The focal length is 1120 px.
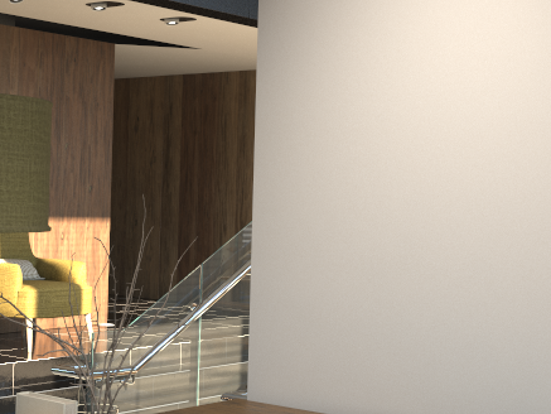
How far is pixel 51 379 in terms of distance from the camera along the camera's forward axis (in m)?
8.55

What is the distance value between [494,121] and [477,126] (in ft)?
0.13

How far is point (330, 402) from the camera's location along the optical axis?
236 cm

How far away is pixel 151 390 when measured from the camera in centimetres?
598

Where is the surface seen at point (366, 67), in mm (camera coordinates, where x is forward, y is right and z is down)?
(2314, 189, -289)

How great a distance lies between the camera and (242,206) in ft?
41.6

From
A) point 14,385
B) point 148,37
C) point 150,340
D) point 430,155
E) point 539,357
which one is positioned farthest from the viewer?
point 148,37

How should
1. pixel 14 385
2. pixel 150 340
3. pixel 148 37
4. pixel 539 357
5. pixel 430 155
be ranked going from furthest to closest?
pixel 148 37 → pixel 14 385 → pixel 150 340 → pixel 430 155 → pixel 539 357

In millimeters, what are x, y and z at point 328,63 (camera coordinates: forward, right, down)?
(2378, 113, -305)

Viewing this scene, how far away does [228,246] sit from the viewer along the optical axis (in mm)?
6393

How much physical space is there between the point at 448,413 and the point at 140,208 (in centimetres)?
1178

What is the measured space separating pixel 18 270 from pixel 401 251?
23.1 ft

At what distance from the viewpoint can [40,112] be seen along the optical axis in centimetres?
254

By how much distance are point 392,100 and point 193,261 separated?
11.0 meters

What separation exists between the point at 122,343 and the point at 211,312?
2.16 ft

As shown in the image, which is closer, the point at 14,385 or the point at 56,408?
the point at 56,408

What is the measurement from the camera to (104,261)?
1083cm

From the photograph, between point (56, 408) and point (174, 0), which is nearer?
point (56, 408)

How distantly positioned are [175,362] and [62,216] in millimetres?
4625

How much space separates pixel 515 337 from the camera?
2.08 m

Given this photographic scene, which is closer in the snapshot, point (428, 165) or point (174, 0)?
point (428, 165)

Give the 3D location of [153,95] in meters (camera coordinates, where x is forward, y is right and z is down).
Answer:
(13.66, -1.47, -1.35)

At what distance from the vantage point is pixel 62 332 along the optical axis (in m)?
10.1
